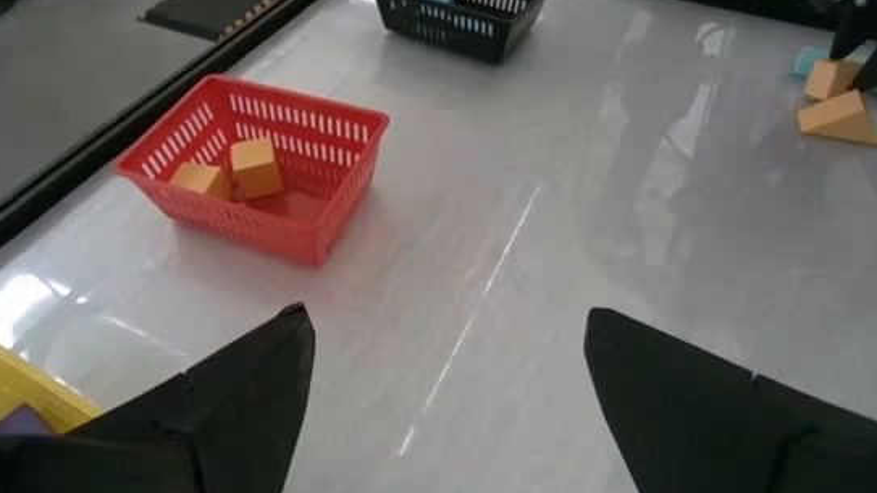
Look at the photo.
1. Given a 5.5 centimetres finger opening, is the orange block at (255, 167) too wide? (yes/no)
no
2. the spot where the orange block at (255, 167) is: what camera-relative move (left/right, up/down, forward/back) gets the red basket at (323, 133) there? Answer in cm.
4.6 centimetres left, 2.6 centimetres down and 1.1 centimetres back
